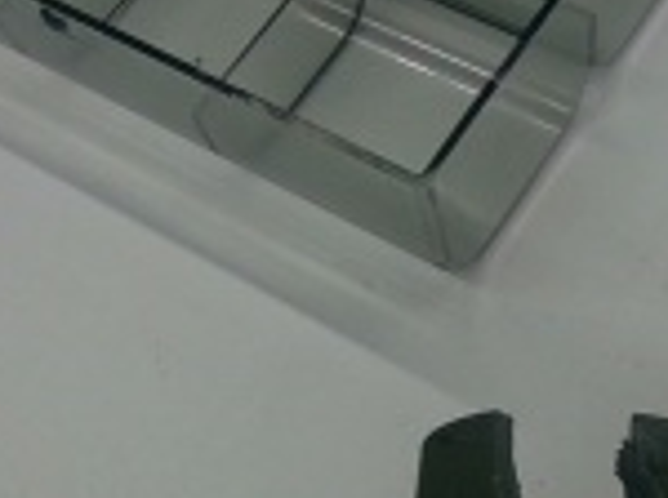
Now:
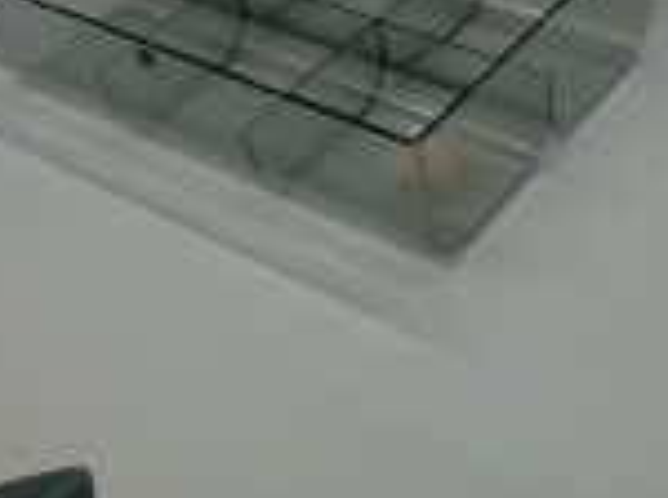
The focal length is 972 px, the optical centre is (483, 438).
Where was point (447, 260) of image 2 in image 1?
[467, 270]
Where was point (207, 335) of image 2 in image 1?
[180, 385]
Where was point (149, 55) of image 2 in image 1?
[57, 19]
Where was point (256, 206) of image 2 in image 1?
[221, 187]
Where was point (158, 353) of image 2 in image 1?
[125, 412]
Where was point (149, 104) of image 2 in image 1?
[67, 58]
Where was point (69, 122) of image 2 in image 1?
out of view
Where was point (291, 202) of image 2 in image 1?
[265, 179]
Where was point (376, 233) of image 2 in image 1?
[375, 231]
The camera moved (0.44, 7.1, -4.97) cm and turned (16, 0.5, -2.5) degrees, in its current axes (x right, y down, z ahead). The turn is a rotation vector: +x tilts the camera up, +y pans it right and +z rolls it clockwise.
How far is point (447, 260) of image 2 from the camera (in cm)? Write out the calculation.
Same point in image 1: (467, 270)
Lens distortion: small
Corrected for the turn = (467, 270) rotated by (-16, -0.5, 2.5) degrees = (460, 543)
Disparity in y = 543 - 260 = 283 px
Pixels from centre = 543 - 438 = 105 px
Depth = (focal length * move down - pixels from centre * move ahead) / disparity = (972 * 7.1 - 105 * (-4.97)) / 283 = (6901.2 - (-521.85)) / 283 = 7423.05 / 283 = 26.2 cm
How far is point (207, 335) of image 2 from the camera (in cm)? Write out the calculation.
Same point in image 1: (180, 385)
Lens distortion: small
Corrected for the turn = (180, 385) rotated by (-16, -0.5, 2.5) degrees = (160, 646)
Disparity in y = 646 - 335 = 311 px
Pixels from centre = 646 - 438 = 208 px
Depth = (focal length * move down - pixels from centre * move ahead) / disparity = (972 * 7.1 - 208 * (-4.97)) / 311 = (6901.2 - (-1033.76)) / 311 = 7934.96 / 311 = 25.5 cm
